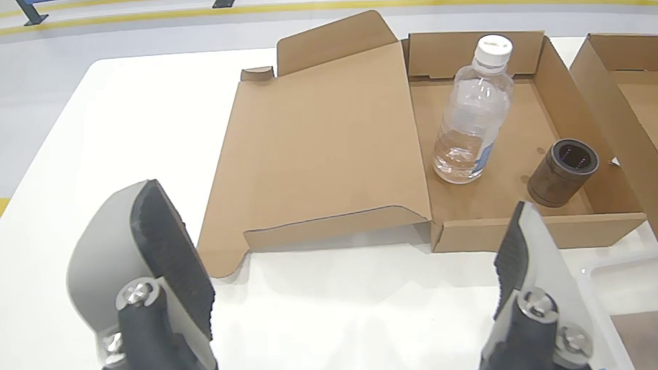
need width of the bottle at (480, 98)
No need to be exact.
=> 6 cm
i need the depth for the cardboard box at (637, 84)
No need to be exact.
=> 52 cm
